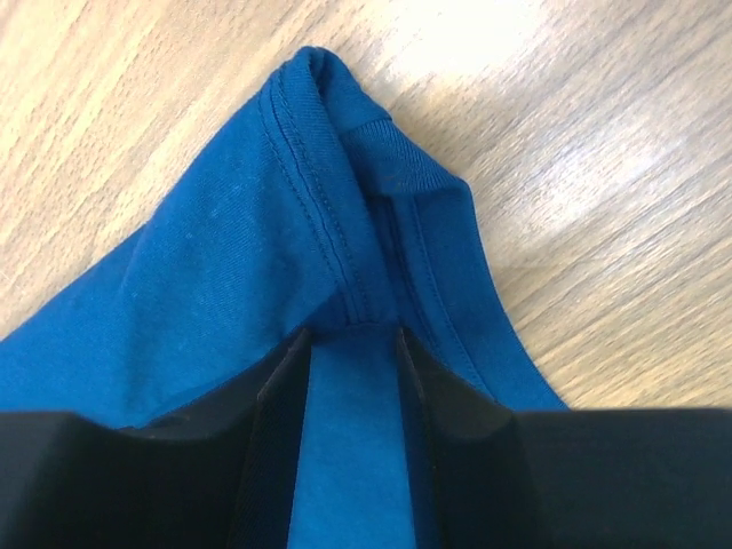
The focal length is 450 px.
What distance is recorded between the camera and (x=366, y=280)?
0.137 meters

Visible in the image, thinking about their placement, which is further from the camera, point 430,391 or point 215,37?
point 215,37

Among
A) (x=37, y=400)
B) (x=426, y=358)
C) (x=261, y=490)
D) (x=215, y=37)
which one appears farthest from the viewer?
(x=37, y=400)

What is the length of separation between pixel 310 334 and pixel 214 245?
41 mm

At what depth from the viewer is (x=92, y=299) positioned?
0.148 meters

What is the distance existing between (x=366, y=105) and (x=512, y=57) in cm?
4.2

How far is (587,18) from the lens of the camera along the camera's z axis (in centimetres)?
11.7

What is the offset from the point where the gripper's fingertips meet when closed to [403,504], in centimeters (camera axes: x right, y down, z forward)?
(1.9, 7.0, 2.6)

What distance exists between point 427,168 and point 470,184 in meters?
0.018

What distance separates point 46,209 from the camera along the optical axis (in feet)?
0.535

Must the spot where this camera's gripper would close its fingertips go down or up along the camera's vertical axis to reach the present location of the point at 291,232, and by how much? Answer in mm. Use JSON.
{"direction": "up", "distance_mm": 33}

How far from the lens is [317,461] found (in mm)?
172

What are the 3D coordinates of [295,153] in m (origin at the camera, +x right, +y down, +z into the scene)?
(-0.020, -0.033, 0.121)

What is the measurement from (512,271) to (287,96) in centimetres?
8.5

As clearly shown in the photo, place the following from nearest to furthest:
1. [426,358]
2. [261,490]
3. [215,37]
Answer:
[261,490] → [426,358] → [215,37]

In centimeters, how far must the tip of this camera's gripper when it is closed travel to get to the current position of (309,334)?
1.4

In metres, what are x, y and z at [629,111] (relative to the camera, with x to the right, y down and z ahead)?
(0.072, -0.045, 0.122)

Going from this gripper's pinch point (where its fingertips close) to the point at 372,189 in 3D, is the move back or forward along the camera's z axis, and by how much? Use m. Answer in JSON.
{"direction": "back", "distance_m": 0.019}

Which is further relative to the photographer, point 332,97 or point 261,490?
point 332,97

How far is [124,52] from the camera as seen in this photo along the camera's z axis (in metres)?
0.139

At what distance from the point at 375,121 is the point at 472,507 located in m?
0.099

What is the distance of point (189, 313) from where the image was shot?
0.467ft

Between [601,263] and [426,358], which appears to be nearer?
[426,358]

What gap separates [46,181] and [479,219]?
0.499 feet

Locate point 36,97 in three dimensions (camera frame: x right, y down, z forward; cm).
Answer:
(-11.2, -6.0, 14.9)

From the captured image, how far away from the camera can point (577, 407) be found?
160 millimetres

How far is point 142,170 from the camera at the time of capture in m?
0.152
